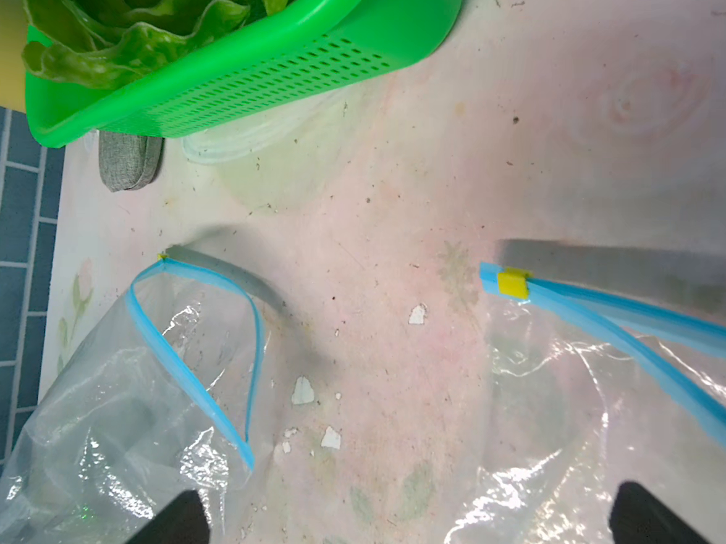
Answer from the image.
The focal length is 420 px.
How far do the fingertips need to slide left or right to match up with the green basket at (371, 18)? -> 14 mm to the left
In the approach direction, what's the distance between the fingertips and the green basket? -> 142 mm
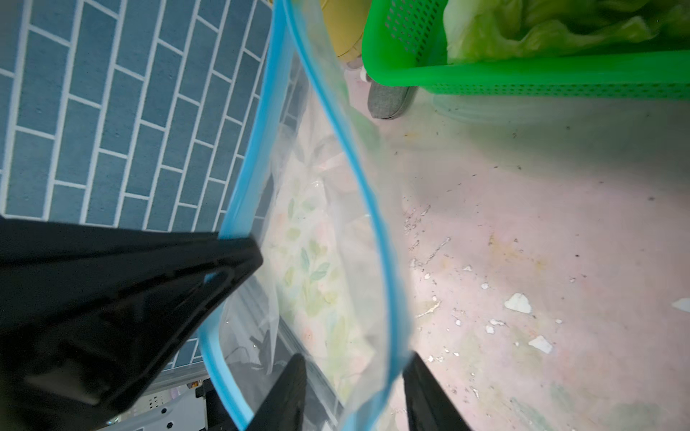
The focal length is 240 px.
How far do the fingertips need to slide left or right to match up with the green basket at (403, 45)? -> 68 mm to the right
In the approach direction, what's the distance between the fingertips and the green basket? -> 308 mm
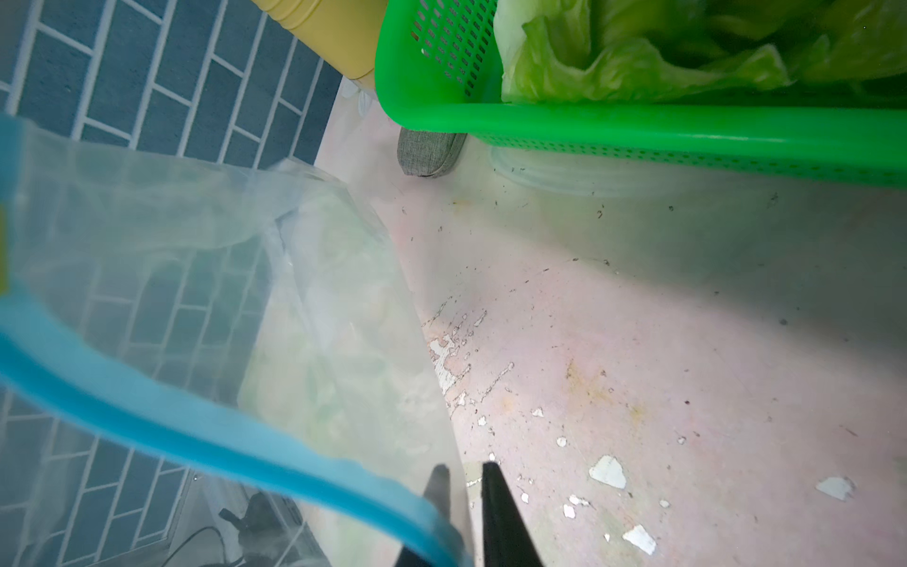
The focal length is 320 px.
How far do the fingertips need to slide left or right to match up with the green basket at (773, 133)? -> 102 mm to the right
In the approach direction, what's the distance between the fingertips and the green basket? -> 53 mm
